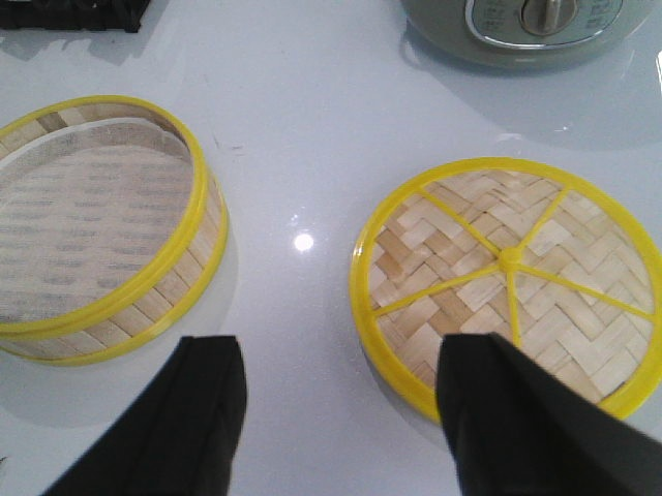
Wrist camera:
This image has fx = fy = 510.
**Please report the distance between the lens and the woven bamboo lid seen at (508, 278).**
0.344 m.

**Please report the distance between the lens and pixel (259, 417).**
0.354 m.

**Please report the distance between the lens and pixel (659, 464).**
0.064 m.

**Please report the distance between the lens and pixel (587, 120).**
0.456 m.

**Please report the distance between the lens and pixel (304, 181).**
0.457 m.

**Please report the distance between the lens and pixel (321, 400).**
0.356 m.

